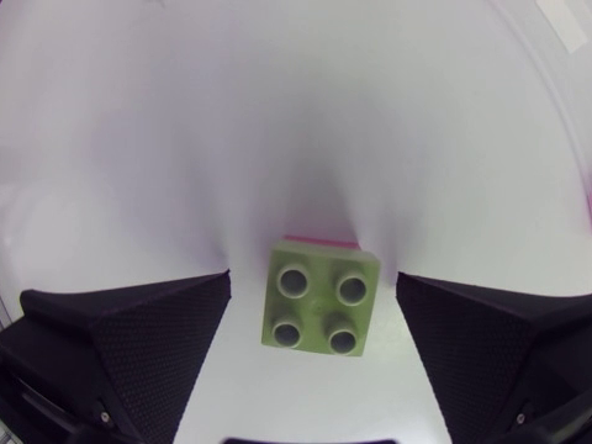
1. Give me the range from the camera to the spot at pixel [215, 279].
9.2 centimeters.
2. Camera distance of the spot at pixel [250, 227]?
11.8 centimeters.
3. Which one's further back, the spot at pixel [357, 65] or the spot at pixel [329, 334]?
The spot at pixel [357, 65].
